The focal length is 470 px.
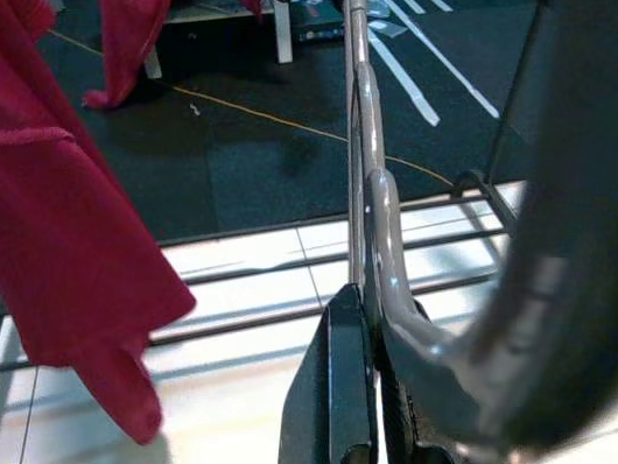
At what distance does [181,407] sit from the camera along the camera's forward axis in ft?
2.748

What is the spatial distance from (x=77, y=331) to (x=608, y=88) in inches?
21.20

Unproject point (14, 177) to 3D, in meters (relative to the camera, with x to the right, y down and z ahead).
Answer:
(-0.244, -0.045, 0.405)

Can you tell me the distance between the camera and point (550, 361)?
0.067m

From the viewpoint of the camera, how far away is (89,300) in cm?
49.4

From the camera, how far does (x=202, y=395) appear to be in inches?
33.47

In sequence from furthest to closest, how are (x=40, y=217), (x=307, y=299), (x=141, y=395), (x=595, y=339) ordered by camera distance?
(x=307, y=299), (x=141, y=395), (x=40, y=217), (x=595, y=339)

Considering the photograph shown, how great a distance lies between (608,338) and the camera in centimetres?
6.8

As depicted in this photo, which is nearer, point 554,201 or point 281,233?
point 554,201

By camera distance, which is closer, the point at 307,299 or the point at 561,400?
the point at 561,400

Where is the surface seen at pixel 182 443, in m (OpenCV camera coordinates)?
(-0.209, 0.351, 0.795)

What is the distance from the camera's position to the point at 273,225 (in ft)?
3.722

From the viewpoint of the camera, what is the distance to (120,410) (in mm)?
612

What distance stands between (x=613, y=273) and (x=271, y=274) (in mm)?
979

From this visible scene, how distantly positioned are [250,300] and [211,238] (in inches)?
8.00

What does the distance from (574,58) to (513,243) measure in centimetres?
2.9

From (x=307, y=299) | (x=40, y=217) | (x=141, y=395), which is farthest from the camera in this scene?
(x=307, y=299)

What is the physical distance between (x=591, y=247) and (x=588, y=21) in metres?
0.033

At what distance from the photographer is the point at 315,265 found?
40.50 inches

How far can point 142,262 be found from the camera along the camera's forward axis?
1.669ft

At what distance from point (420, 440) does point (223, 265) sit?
39.24 inches

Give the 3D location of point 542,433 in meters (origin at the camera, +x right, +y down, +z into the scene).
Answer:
(0.036, 0.031, 0.070)

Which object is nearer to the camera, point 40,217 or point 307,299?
point 40,217
